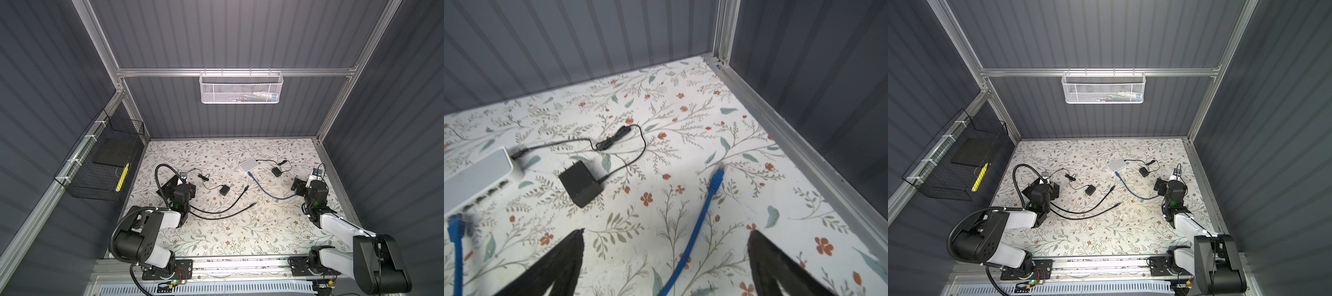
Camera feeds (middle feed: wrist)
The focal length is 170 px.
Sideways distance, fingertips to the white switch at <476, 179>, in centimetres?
28.0 centimetres left
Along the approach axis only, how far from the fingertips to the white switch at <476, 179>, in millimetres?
~140 millimetres
